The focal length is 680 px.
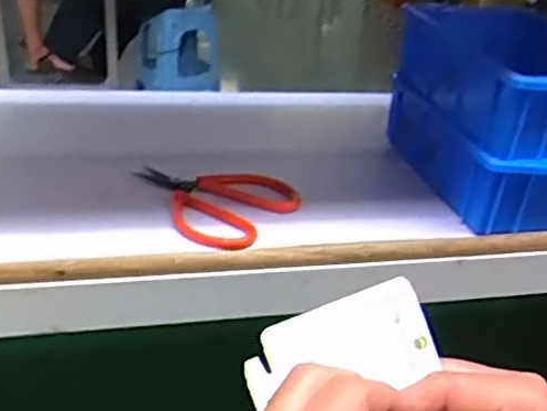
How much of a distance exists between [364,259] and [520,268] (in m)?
0.13

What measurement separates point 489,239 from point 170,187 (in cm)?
24.1

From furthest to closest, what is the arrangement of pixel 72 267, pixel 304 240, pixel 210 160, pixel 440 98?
pixel 210 160, pixel 440 98, pixel 304 240, pixel 72 267

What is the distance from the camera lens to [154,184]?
522mm

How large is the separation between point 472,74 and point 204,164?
0.25 m

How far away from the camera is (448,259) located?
0.49 meters

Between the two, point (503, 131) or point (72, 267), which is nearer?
point (72, 267)

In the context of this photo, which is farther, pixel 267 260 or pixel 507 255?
pixel 507 255

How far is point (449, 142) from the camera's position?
1.756 ft

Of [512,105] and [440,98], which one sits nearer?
[512,105]

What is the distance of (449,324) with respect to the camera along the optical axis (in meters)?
0.71

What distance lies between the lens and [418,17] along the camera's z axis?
0.56m

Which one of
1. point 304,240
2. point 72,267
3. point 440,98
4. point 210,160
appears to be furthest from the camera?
point 210,160

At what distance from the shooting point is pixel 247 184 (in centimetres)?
52.4

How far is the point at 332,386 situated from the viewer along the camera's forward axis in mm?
266

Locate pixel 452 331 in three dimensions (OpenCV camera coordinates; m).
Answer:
(0.189, 0.133, 0.707)

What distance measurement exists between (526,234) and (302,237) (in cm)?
16.9

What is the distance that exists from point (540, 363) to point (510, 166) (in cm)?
33.4

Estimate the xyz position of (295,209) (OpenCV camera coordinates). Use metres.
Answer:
(0.016, 0.003, 0.507)

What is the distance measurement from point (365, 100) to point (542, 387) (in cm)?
45.7

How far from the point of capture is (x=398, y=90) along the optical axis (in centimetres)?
60.9

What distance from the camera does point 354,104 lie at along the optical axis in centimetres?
71.3

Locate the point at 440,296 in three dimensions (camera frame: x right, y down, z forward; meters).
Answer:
(0.126, 0.069, 0.507)
